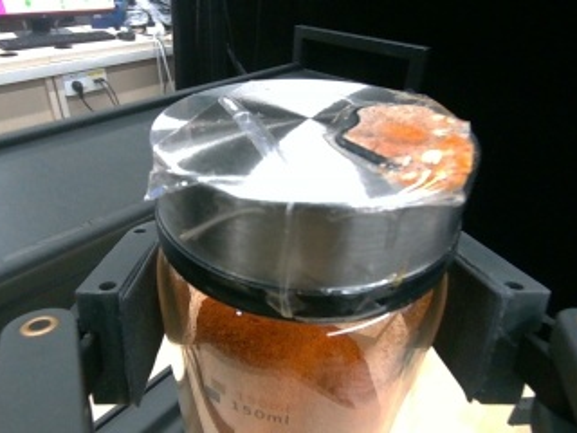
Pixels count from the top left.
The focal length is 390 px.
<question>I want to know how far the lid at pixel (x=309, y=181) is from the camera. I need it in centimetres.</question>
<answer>roughly 6.2 centimetres</answer>
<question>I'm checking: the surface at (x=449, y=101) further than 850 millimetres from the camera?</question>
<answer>yes</answer>
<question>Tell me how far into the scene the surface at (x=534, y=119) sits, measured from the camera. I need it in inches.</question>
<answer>roughly 37.3 inches</answer>
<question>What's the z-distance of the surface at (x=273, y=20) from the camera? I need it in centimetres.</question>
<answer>roughly 126.7 centimetres</answer>
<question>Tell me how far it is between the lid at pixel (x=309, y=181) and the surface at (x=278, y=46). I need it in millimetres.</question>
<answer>roughly 1359 millimetres</answer>
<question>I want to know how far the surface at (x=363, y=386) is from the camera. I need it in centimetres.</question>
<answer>roughly 7.4 centimetres</answer>
